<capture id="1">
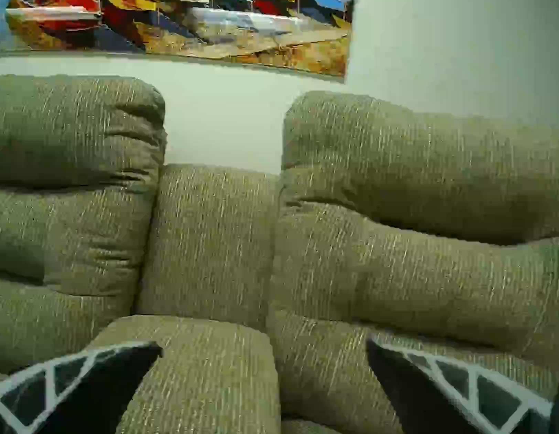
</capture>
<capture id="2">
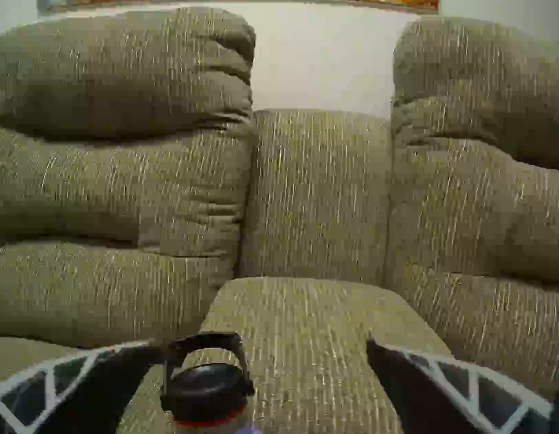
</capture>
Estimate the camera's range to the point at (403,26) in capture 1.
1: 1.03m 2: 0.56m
1
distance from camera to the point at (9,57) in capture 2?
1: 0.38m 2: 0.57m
2
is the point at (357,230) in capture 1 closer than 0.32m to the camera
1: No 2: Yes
1
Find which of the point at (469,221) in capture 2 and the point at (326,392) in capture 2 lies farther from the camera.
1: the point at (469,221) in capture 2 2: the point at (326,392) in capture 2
1
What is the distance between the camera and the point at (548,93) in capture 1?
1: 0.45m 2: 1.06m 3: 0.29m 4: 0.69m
2
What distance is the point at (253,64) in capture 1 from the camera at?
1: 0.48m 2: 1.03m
2
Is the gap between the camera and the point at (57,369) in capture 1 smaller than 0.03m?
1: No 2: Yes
1
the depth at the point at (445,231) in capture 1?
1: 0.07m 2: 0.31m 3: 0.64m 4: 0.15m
3
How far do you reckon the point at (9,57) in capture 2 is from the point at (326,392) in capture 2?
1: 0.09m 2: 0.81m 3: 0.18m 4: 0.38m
2
